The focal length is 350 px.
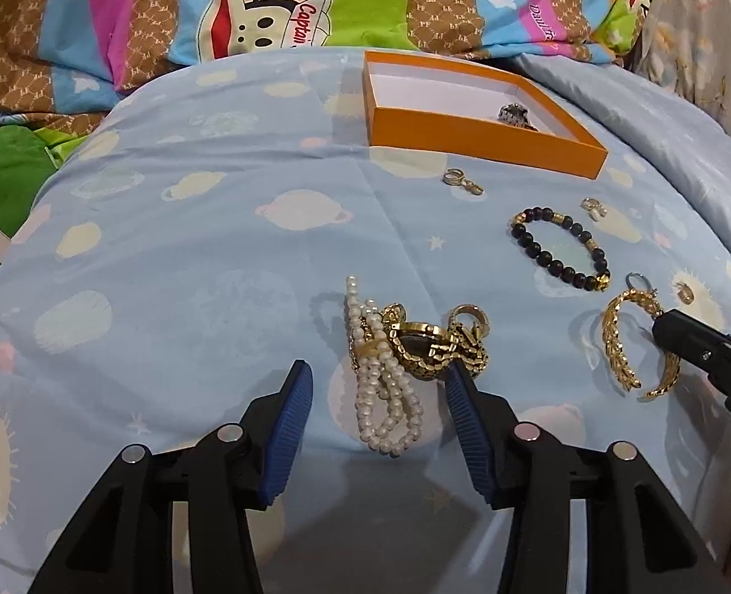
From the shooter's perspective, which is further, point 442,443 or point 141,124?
point 141,124

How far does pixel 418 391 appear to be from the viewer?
0.13 meters

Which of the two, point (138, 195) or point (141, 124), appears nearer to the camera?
point (138, 195)

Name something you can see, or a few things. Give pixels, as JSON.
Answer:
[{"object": "pearl bracelet", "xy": [385, 412]}]

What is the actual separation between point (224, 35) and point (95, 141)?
0.946 feet

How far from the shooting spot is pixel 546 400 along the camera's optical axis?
4.94 inches

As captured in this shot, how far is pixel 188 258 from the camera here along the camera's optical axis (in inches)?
6.20

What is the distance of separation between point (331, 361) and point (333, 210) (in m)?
0.09

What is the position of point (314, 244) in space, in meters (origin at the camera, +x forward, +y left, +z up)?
(0.169, 0.026, 0.026)

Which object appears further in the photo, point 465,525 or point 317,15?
point 317,15

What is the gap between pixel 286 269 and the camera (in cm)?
15.9

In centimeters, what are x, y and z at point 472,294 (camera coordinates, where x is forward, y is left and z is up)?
(15.7, -5.1, 0.1)

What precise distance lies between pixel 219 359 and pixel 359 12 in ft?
1.89

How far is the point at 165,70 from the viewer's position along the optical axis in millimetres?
383

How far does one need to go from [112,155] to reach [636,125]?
60.7 cm

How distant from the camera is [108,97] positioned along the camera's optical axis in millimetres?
379

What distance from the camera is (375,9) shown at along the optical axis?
0.43 metres

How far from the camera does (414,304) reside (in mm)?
152
